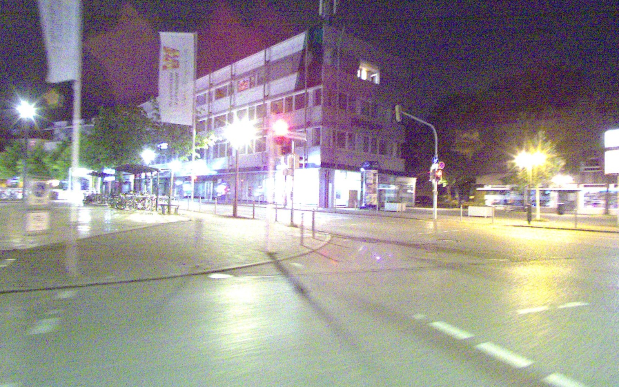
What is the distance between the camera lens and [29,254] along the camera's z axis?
7.87 m

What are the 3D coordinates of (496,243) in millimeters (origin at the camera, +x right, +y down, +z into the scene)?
(6004, 1545, 12520)

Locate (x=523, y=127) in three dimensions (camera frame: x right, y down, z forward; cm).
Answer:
(2043, -605, 3718)

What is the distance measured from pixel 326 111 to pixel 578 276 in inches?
1152

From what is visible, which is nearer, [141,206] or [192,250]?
[192,250]

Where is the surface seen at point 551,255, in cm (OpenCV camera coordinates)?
(640, 156, 1036)

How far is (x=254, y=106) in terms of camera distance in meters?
42.5

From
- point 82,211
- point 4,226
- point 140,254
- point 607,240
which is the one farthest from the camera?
point 82,211

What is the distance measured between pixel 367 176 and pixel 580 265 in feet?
83.2

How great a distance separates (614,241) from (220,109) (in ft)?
134

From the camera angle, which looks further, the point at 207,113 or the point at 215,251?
the point at 207,113

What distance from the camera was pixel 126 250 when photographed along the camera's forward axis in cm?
868

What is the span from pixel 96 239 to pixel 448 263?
8.67 metres

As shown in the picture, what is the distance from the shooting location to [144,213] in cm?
1831

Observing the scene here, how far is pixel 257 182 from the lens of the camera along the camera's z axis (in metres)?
44.5

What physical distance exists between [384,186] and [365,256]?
35.9m

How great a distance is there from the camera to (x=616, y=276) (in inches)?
295

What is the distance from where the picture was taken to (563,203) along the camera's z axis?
146 ft

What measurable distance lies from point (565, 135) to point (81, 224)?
4103 cm

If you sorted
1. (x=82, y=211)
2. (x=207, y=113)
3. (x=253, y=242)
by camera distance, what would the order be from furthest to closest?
1. (x=207, y=113)
2. (x=82, y=211)
3. (x=253, y=242)

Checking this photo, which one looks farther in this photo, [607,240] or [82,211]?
[82,211]

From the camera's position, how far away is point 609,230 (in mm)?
18187

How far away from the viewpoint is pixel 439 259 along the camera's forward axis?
915cm
